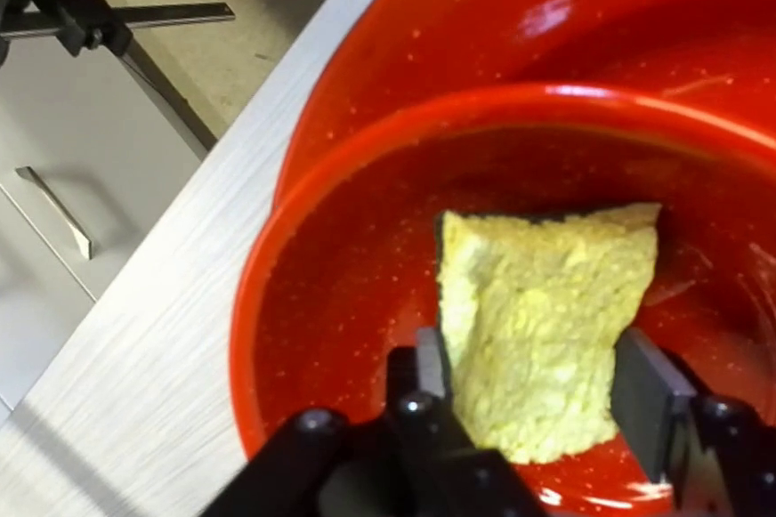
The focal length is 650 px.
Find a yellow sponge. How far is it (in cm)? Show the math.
Pixel: (556, 279)
Edges: (548, 219), (553, 461)
Apparent size = √((553 - 548)² + (461 - 219)²) = 242 px
Actual size ≈ 6.3 cm
Depth = focal length · actual size / apparent size = 650 · 6.3 / 242 = 16.9 cm
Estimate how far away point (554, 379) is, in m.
0.165
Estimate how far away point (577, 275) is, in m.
0.155
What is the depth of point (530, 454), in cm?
16.9
